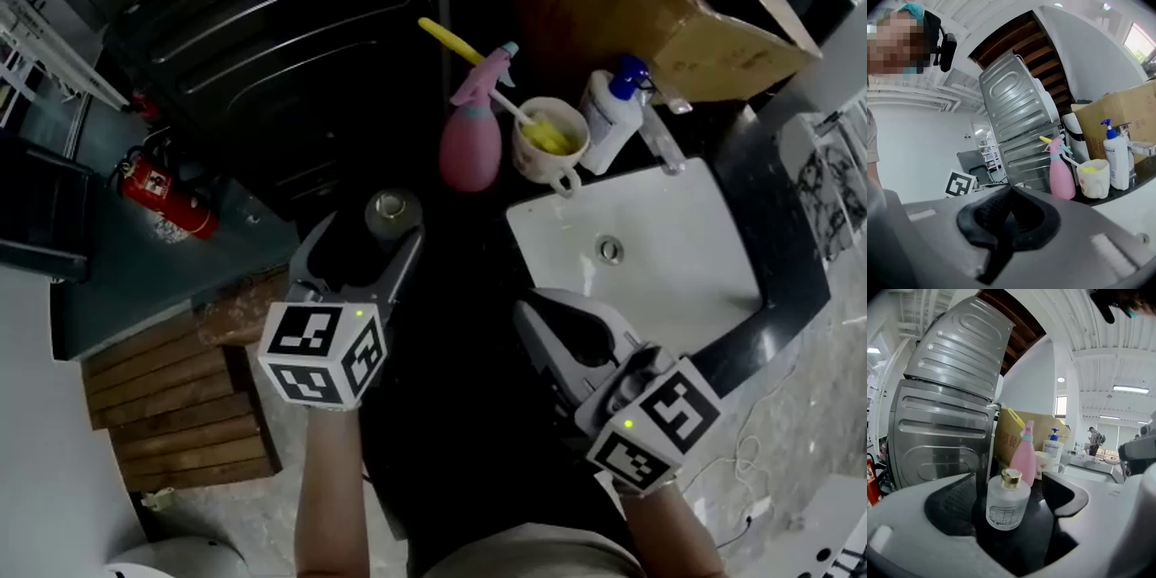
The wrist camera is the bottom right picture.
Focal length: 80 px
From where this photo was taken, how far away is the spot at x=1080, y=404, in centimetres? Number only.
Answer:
369.5
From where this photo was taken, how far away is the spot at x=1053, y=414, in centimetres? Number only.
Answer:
107.5
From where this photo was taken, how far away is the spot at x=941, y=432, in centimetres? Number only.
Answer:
32.1
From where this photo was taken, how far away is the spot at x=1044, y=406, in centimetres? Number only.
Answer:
112.1
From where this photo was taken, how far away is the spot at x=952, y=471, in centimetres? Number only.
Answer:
36.7
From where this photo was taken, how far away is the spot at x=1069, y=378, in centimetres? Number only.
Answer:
159.4
